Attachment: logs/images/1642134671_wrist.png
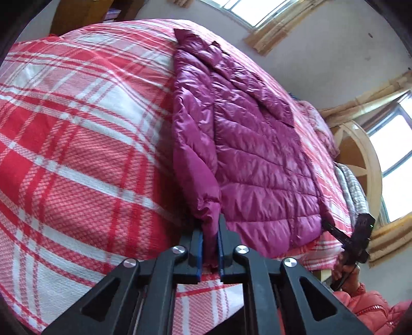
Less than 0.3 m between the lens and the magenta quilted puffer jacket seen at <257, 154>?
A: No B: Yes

B

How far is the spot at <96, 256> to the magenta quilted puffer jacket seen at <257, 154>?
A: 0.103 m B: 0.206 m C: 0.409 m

B

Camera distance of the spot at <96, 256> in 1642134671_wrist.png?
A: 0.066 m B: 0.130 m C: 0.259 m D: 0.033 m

A

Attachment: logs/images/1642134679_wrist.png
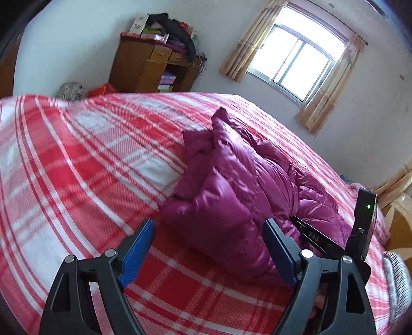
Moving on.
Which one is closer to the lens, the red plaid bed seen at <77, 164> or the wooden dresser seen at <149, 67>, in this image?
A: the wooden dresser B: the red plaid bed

B

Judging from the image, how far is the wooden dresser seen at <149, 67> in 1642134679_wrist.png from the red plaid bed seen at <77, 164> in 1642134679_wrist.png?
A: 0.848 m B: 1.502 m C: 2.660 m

B

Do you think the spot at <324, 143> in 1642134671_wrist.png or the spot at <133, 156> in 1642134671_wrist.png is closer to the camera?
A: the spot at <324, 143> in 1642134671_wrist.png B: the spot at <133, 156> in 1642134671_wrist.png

B

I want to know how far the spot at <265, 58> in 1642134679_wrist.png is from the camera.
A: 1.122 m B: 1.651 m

B

